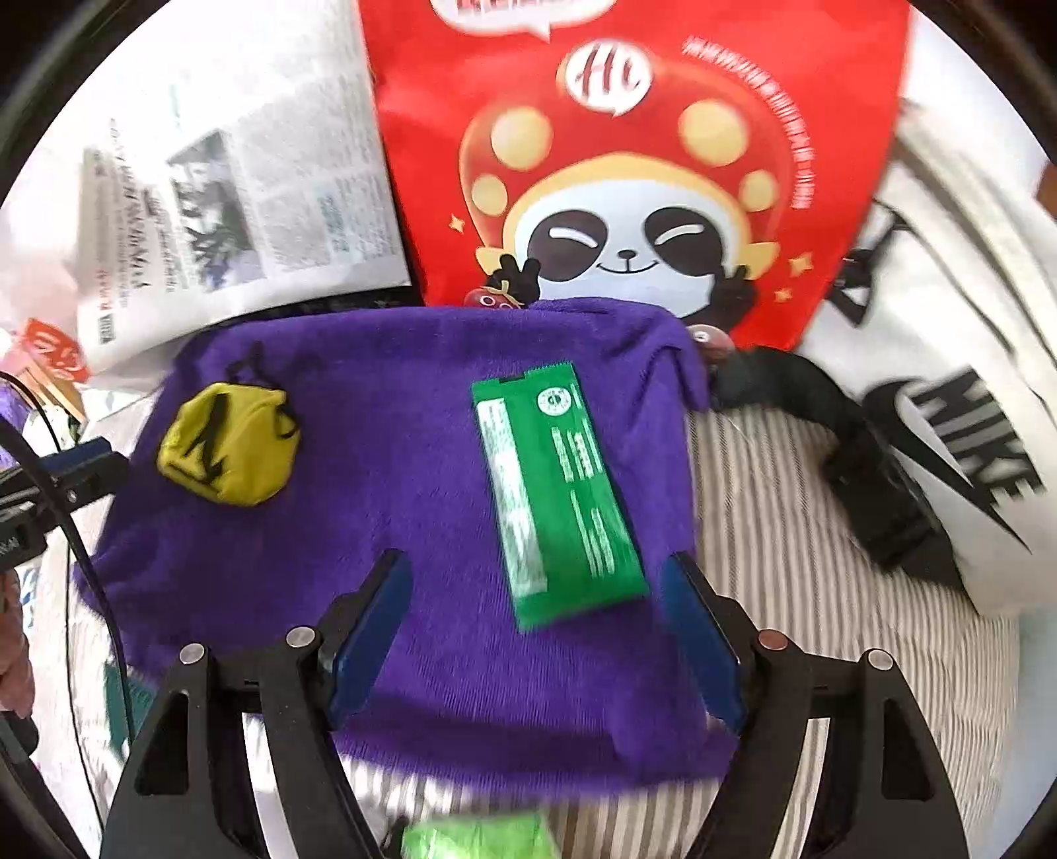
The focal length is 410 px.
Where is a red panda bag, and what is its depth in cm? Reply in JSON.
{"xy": [635, 166], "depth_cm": 13.5}
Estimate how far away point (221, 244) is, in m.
0.169
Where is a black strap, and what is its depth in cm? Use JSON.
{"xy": [859, 456], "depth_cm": 16.2}
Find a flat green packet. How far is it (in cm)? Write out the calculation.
Pixel: (559, 496)
Endpoints: (496, 509), (607, 475)
Apparent span = sqrt((607 - 496)**2 + (509 - 475)**2) = 116 px
Actual span ~ 5.2 cm
Depth = focal length * actual span / apparent span = 410 * 5.2 / 116 = 18.4 cm
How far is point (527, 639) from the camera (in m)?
0.152
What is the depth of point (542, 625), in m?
0.154
